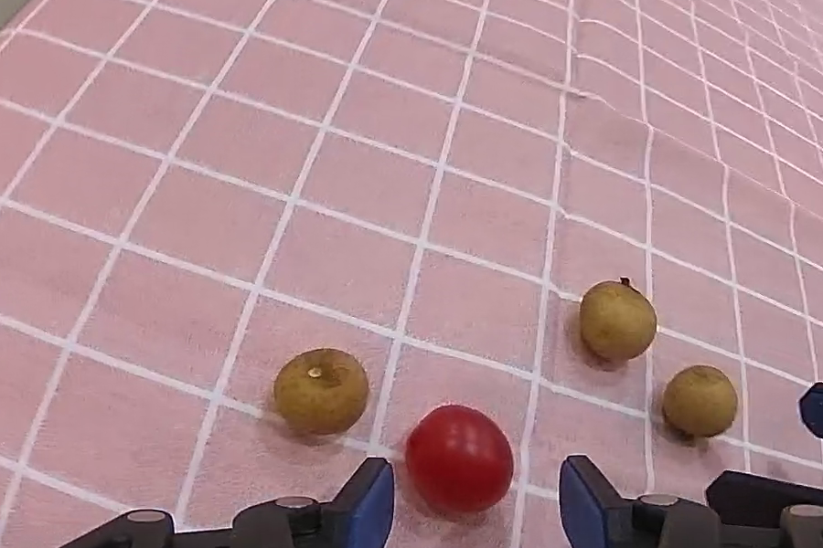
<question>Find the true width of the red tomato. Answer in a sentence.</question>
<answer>The red tomato is roughly 0.031 metres across.</answer>
